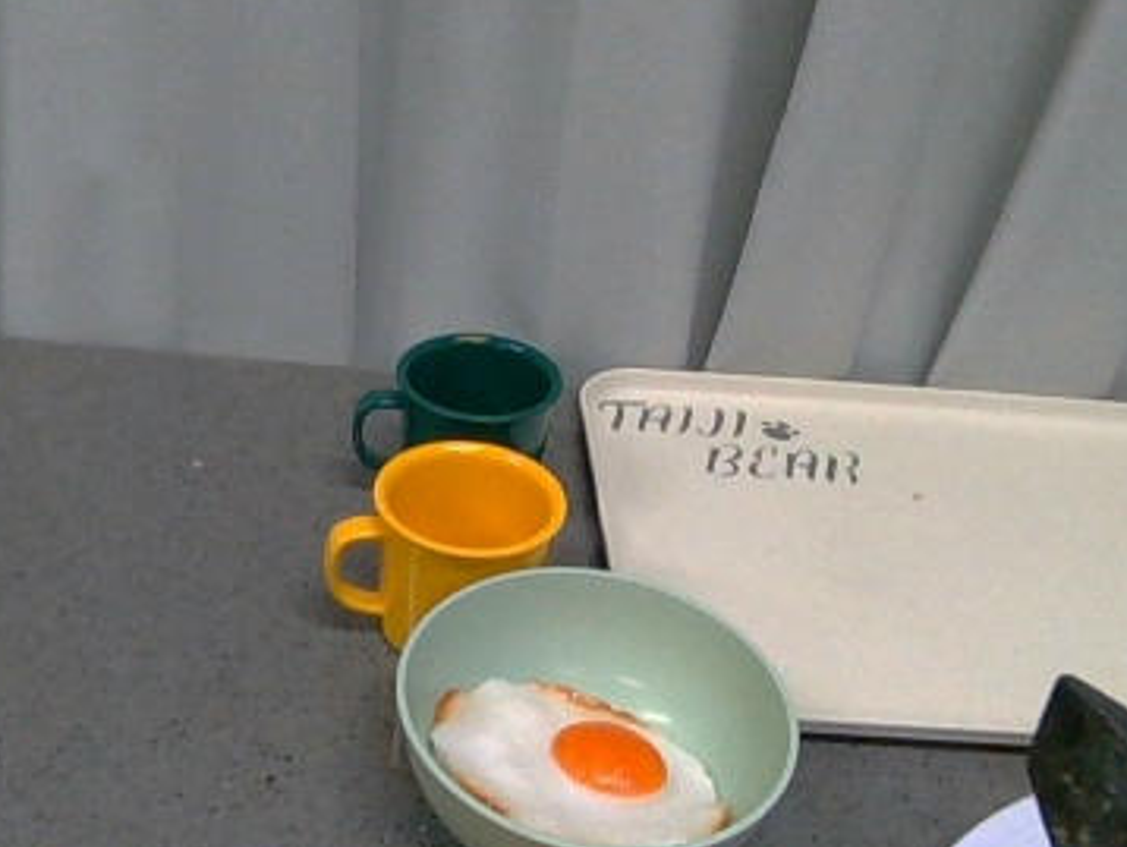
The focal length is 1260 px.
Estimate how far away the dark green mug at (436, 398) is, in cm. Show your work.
True size ~ 9.4 cm
Edges: (357, 405), (561, 389)
Apparent size = sqrt((561 - 357)**2 + (405 - 389)**2) = 205 px
Distance = focal length * true size / apparent size = 1260 * 9.4 / 205 = 57.8 cm
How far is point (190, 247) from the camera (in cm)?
68.7
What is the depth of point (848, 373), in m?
0.699
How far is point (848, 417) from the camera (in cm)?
68.9
